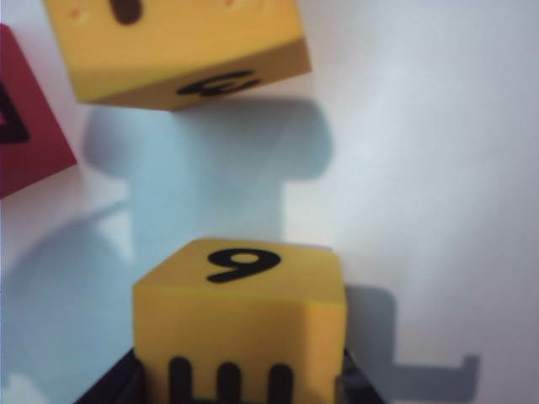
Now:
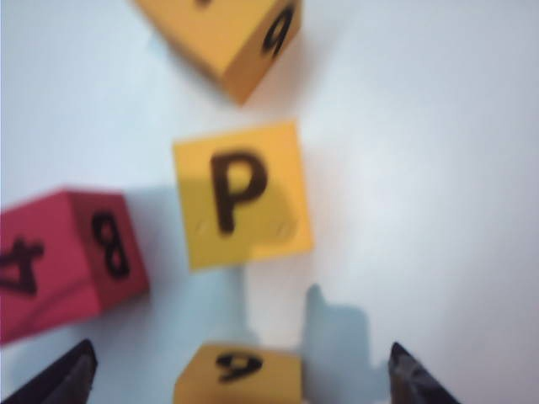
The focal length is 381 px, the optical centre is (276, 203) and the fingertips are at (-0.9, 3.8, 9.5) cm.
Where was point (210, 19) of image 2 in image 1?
out of view
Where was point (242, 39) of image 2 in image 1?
out of view
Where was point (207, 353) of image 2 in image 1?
[197, 247]
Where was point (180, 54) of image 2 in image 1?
out of view
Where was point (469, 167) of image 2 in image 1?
out of view
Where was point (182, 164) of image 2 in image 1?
out of view
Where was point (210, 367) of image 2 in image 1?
[199, 263]
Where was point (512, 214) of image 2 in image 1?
out of view
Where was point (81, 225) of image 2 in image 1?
out of view
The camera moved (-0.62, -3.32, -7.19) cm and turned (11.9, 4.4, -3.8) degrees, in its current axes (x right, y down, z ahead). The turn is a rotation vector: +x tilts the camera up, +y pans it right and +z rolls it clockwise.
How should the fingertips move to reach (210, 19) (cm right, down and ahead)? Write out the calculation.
Same point in image 1: out of view, so can't triangulate
Depth by eye ≈ 14.8 cm
Right of the camera = (x − centre x) × depth ÷ focal length = (210 − 276) × 14.8 ÷ 381 = -2.6 cm
Down from the camera = (y − centre y) × depth ÷ focal length = (19 − 203) × 14.8 ÷ 381 = -7.1 cm
From the fingertips = (right, down, depth) − fingertips = (-2.6, -7.1, 14.8) − (-0.9, 3.8, 9.5) = (-1.7, -10.9, 5.3) cm
Would closing now pinch that exact spot? no
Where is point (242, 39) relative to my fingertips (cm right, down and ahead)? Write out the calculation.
Same point in image 1: out of view, so can't triangulate
Depth by eye ≈ 14.8 cm
Right of the camera = (x − centre x) × depth ÷ focal length = (242 − 276) × 14.8 ÷ 381 = -1.3 cm
Down from the camera = (y − centre y) × depth ÷ focal length = (39 − 203) × 14.8 ÷ 381 = -6.4 cm
From the fingertips = (right, down, depth) − fingertips = (-1.3, -6.4, 14.8) − (-0.9, 3.8, 9.5) = (-0.4, -10.2, 5.3) cm
Would closing now pinch that exact spot? no
